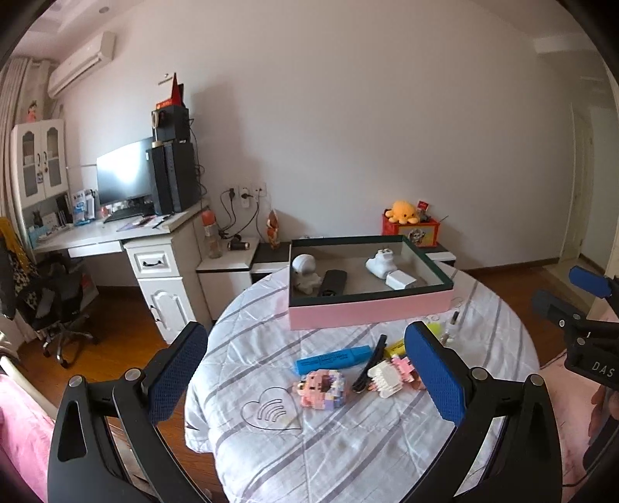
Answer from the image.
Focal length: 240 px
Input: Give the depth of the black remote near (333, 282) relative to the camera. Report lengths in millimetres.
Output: Approximately 459 mm.
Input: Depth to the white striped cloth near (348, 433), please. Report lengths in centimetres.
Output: It's roughly 19.7 cm from the lens.
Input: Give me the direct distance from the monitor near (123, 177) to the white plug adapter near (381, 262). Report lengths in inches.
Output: Just about 61.6 in.
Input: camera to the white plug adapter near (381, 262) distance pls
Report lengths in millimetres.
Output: Depth: 463 mm.
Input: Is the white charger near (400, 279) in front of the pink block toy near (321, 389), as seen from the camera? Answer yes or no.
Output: No.
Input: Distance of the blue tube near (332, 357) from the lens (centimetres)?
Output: It's about 28.9 cm away.
